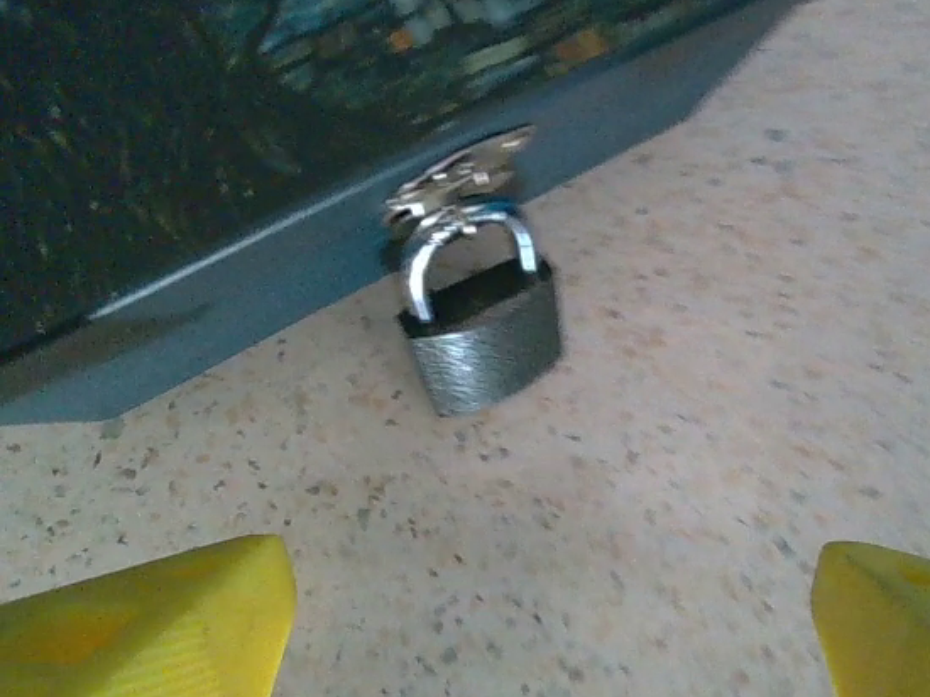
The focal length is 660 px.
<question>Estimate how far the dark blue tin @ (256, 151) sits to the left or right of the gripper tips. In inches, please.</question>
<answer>1.3 inches to the left</answer>
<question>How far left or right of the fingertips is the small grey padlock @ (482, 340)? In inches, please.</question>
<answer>0.5 inches to the left</answer>
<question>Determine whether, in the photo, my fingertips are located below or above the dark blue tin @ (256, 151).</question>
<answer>below</answer>
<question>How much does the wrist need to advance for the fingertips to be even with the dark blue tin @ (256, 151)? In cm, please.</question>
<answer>around 0.8 centimetres</answer>
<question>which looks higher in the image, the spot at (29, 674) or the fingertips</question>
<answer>the fingertips</answer>
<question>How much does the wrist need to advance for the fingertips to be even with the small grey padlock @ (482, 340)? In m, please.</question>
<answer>around 0.045 metres</answer>
